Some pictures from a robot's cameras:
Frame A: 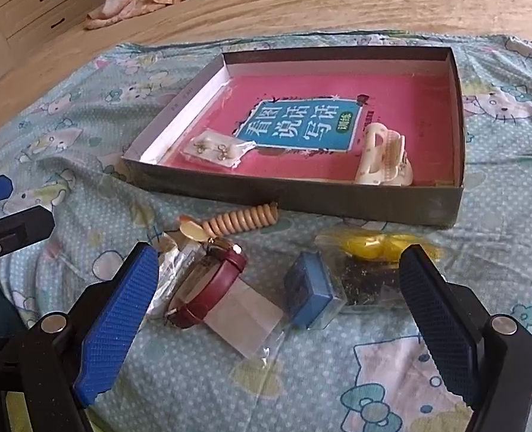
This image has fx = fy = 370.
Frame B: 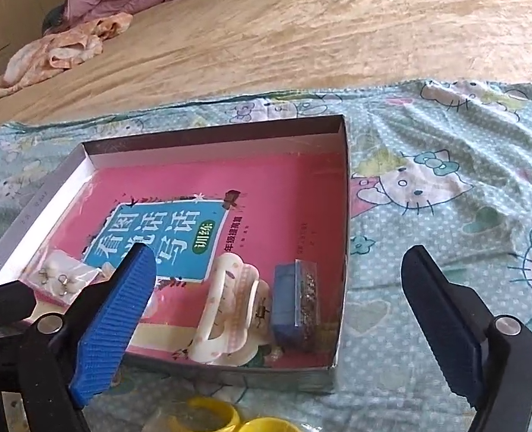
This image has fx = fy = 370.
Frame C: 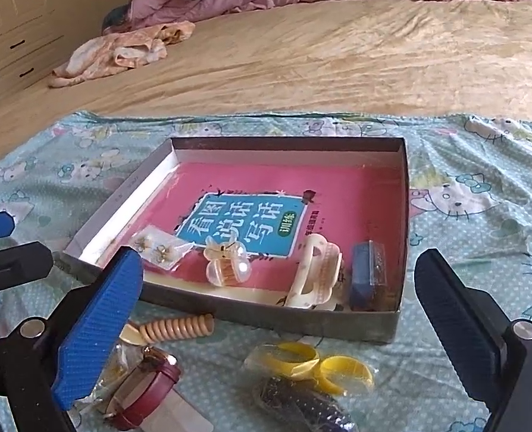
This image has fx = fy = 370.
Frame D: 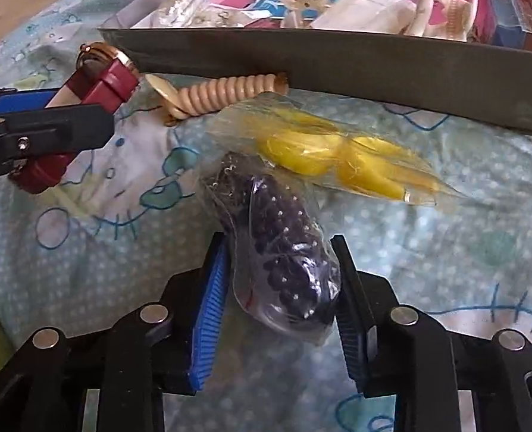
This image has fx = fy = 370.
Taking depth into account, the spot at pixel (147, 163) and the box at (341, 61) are 11.6 centimetres apart.
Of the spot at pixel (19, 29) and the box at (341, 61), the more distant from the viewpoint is the spot at pixel (19, 29).
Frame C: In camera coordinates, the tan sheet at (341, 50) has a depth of 75.2 centimetres.
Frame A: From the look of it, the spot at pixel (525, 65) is 34.3 centimetres from the camera.
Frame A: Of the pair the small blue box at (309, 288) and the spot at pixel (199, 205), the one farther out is the spot at pixel (199, 205).
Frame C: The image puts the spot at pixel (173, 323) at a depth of 27.5 centimetres.
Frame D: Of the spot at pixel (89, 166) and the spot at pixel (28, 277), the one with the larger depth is the spot at pixel (89, 166).
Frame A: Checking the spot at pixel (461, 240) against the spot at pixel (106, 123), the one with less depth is the spot at pixel (461, 240).
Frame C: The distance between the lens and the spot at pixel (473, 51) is 65.1 centimetres.
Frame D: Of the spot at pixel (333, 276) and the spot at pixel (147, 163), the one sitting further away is the spot at pixel (147, 163).
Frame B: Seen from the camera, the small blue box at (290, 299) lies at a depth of 19.3 centimetres.
